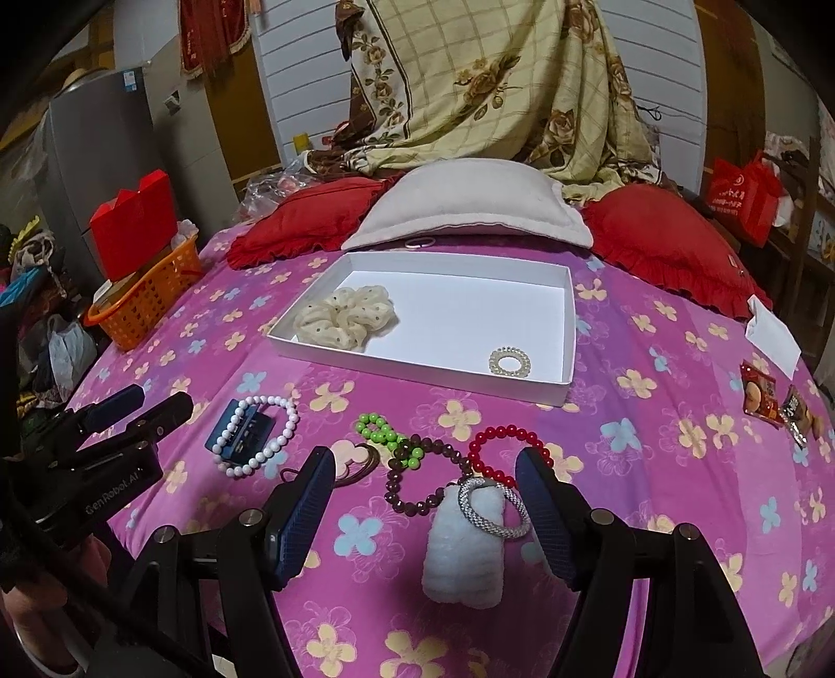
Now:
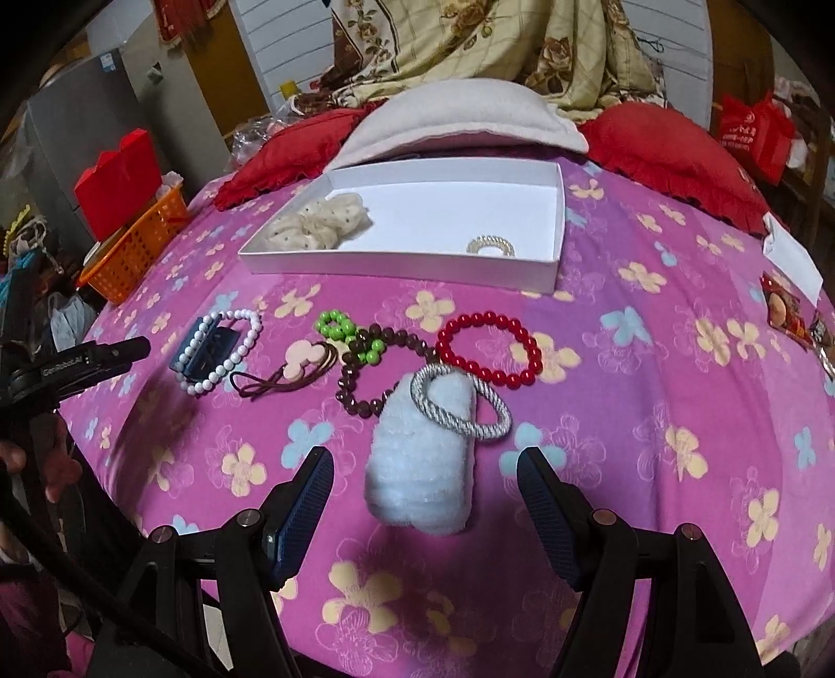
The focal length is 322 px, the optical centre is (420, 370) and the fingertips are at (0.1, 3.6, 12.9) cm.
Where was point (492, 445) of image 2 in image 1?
[517, 540]
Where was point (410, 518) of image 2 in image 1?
[458, 598]
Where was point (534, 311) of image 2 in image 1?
[547, 423]
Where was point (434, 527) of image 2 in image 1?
[476, 604]
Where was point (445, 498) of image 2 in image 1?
[485, 584]
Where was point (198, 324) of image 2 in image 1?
[233, 407]
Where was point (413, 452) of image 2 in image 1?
[463, 552]
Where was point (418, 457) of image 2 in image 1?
[467, 555]
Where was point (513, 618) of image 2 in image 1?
[533, 664]
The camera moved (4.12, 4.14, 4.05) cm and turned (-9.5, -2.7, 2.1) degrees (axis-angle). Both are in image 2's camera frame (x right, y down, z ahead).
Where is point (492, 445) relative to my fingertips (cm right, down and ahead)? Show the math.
In image 1: (517, 540)
Lens distortion: too large to triangulate
Depth by eye ≈ 17.4 cm
Right of the camera ≈ 4.0 cm
Down from the camera ≈ 4.2 cm
From the fingertips = (right, down, depth) − fingertips = (4.0, 4.2, 17.4) − (0.1, 3.6, 12.9) = (3.9, 0.6, 4.5) cm
Between the fingers? no
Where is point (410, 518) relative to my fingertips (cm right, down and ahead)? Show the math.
In image 1: (458, 598)
Lens distortion: too large to triangulate
Depth by eye ≈ 13.4 cm
Right of the camera ≈ -0.5 cm
Down from the camera ≈ 6.6 cm
From the fingertips = (right, down, depth) − fingertips = (-0.5, 6.6, 13.4) − (0.1, 3.6, 12.9) = (-0.6, 3.0, 0.5) cm
Between the fingers? no
